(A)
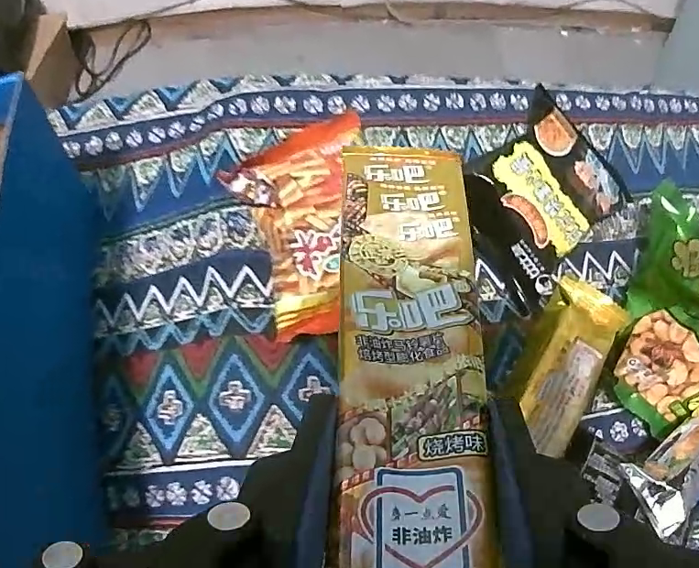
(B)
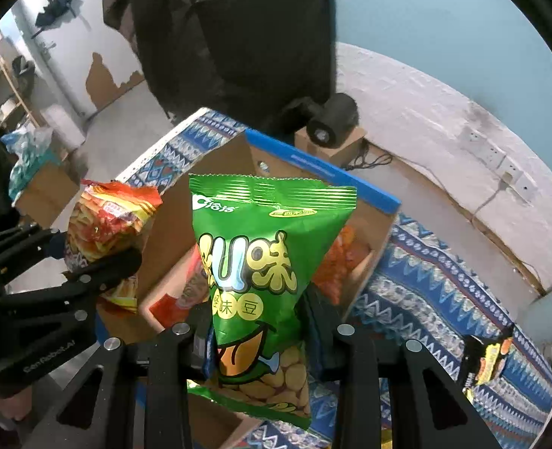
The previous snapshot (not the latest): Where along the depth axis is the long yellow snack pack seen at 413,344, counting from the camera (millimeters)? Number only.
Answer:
120
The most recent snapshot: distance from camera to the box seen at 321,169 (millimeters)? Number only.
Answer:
260
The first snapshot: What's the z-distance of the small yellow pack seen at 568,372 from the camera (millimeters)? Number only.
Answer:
250
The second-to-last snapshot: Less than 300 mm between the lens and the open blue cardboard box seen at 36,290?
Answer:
yep
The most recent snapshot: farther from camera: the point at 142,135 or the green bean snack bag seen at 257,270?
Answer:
point at 142,135
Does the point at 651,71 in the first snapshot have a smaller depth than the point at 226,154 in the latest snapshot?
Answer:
nope
